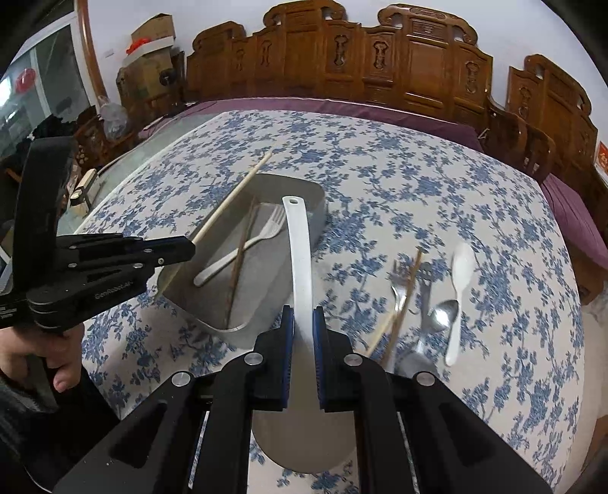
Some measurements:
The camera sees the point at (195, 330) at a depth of 23.3 cm.
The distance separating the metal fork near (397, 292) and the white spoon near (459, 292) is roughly 8.2 cm.
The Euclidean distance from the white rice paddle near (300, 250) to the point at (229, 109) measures 136.7 cm.
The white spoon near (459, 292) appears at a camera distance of 22.9 cm.
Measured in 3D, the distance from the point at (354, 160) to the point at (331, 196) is 12.7 cm.
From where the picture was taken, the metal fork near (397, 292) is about 24.3 cm away.
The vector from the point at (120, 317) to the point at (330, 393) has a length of 31.4 cm.
